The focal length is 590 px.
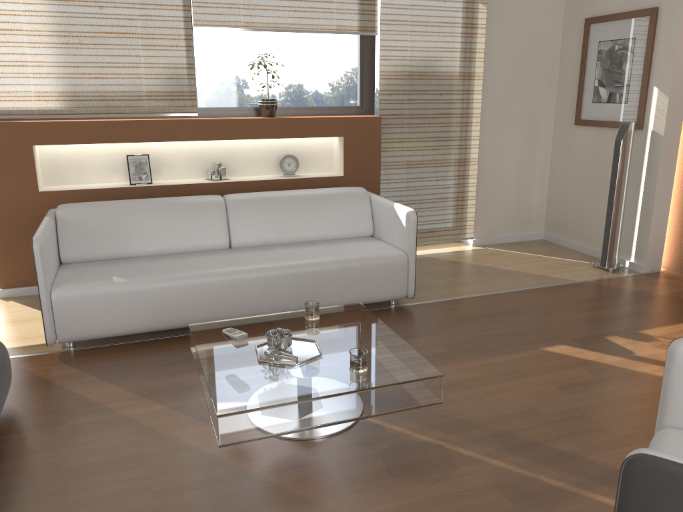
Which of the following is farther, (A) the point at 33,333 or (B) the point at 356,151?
(B) the point at 356,151

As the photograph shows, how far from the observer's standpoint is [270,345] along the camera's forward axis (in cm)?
257

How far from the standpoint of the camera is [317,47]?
4.84 m

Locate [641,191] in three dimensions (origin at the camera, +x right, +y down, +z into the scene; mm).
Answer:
(2361, -506, 4648)

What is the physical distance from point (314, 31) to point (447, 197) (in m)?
1.84

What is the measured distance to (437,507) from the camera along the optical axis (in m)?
2.05

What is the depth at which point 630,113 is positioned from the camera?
4.67 meters

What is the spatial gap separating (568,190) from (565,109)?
0.74m

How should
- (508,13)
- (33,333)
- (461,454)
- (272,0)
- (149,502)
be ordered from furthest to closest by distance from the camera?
(508,13), (272,0), (33,333), (461,454), (149,502)

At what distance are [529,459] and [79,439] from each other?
183cm

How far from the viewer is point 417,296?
4171mm

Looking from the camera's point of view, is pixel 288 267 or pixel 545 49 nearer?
pixel 288 267

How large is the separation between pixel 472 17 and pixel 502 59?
0.47 meters

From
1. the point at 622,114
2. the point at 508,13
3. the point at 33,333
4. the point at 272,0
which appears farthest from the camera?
the point at 508,13

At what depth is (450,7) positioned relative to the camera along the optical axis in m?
4.86

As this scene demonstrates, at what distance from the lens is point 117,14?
13.3 feet

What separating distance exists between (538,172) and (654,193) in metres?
1.23

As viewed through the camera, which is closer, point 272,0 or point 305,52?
point 272,0

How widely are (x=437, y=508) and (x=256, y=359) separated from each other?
93cm

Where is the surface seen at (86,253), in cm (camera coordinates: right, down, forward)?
(-159, -1, 368)

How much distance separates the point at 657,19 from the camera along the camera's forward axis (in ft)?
14.3

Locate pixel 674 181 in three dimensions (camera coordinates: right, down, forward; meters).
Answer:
(2.62, -0.59, 4.65)

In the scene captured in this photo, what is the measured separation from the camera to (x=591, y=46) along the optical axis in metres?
4.99
